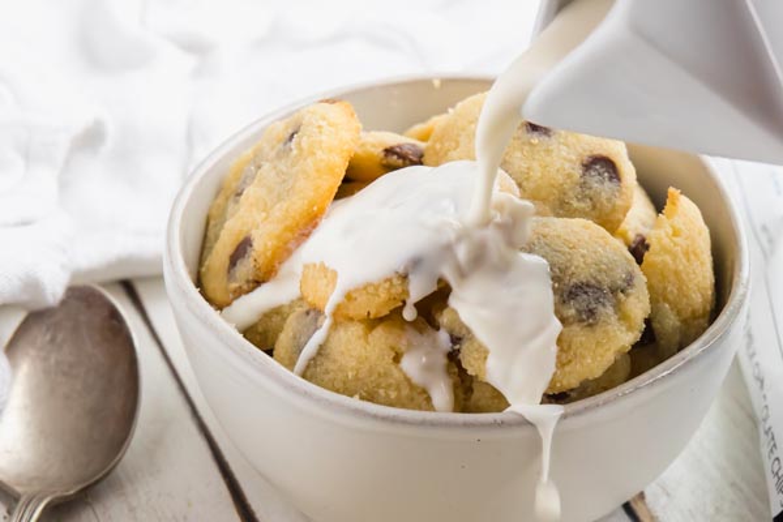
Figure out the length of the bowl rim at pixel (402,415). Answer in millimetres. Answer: Looks like 110 millimetres.
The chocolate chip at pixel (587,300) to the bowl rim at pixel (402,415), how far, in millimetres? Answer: Just about 46 millimetres.
